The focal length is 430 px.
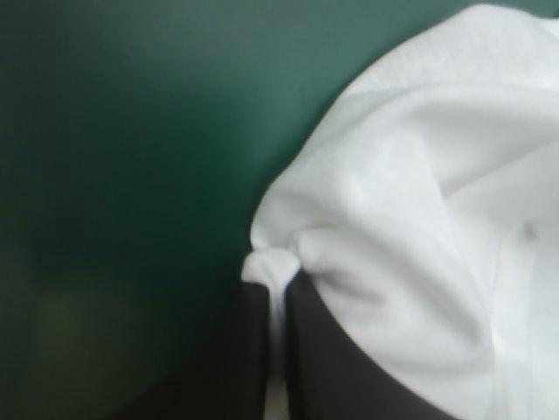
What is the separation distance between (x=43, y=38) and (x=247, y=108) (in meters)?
0.05

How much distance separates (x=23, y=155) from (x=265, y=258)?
6.6 cm

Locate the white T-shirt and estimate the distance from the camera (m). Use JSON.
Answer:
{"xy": [419, 220], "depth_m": 0.104}

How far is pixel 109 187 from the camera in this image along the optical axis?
11.3 centimetres

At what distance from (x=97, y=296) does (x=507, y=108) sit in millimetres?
114

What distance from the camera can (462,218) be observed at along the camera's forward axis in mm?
117

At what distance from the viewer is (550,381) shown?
12.9cm

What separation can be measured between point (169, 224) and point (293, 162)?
38 millimetres

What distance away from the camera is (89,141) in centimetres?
11.0

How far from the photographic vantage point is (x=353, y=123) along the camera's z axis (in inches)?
4.09

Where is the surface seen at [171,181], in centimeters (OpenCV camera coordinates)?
(-2.8, -0.2, 11.4)

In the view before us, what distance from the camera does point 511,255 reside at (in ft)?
0.40

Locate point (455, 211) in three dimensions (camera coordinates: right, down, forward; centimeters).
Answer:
(4.8, 0.6, 11.6)

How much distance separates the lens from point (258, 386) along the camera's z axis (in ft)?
0.23

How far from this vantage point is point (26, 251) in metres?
0.11
